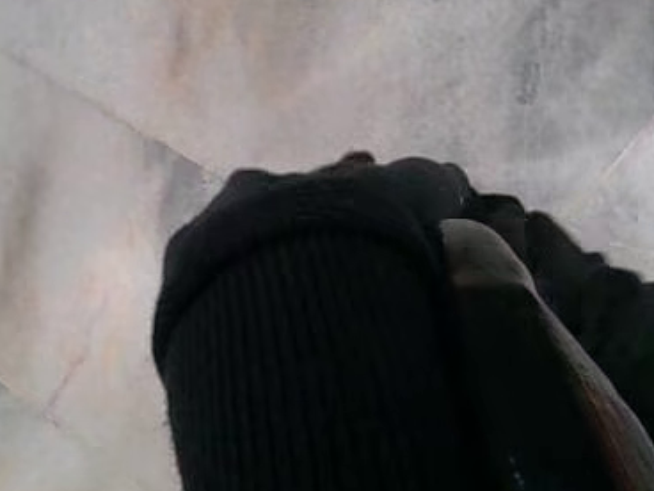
Could you estimate how far the black garment at (299, 410) is from the camera, in mm? Answer: 61 mm
I need to know: is the surface at (208, 413) over 50 mm from the camera? True or false? Answer: True
What's the straight distance from the black garment at (299, 410) over to the surface at (334, 276), in mm? Answer: 13 mm
I'd like the distance from the camera to the surface at (334, 276). Answer in mm. Answer: 67 mm
Checking: how far is the surface at (445, 411) from my camera right now, in mm? Answer: 63 mm
How far apart, point to point, are the surface at (253, 322) and the surface at (208, 413), in mm? Answer: 9 mm
